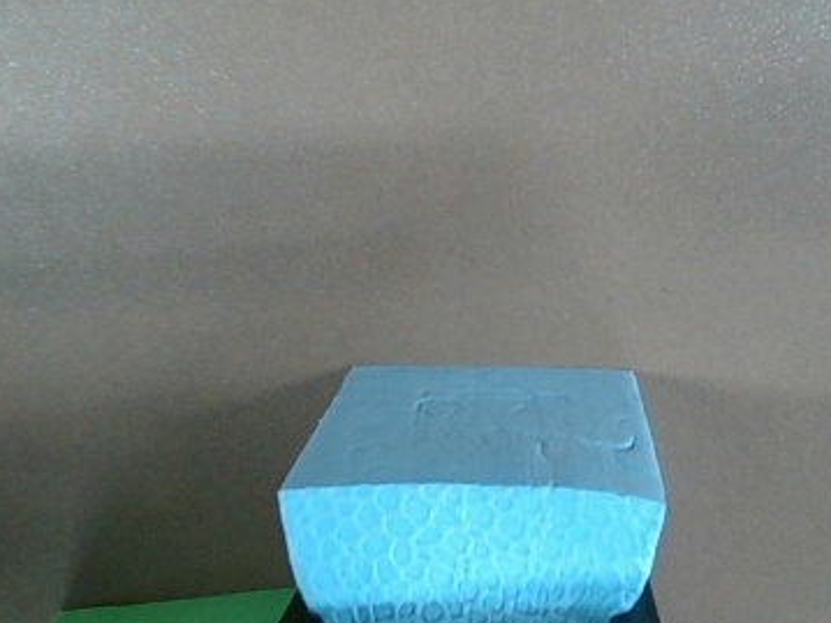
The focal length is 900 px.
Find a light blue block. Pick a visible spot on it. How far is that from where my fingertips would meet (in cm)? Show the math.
Where the fingertips would meet: at (474, 617), depth ≈ 16.4 cm
Light blue block: at (468, 554), depth ≈ 13.2 cm
Ahead = object depth - fingertip depth = 13.2 - 16.4 = -3.2 cm
Right of the fingertips ≈ 0.1 cm
Down from the fingertips ≈ -2.1 cm
Distance = √(ahead² + right² + down²) = √((-3.2)² + 0.1² + (-2.1)²) = 3.8 cm
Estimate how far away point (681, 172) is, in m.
0.18
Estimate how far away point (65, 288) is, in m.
0.19
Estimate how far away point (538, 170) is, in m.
0.18
